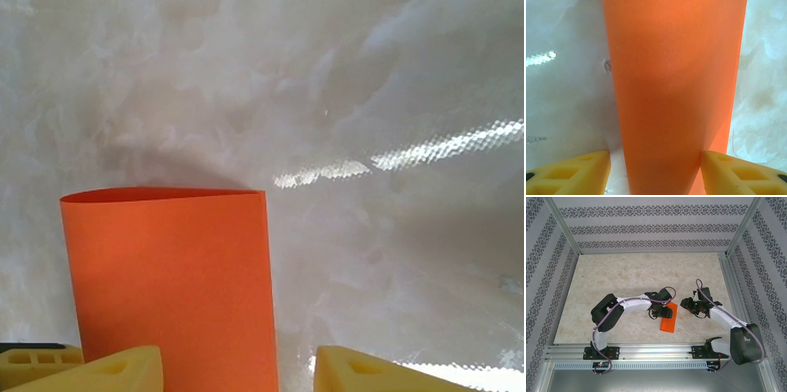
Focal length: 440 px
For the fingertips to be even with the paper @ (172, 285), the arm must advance five centimetres.
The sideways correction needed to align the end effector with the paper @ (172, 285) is two centimetres to the left.
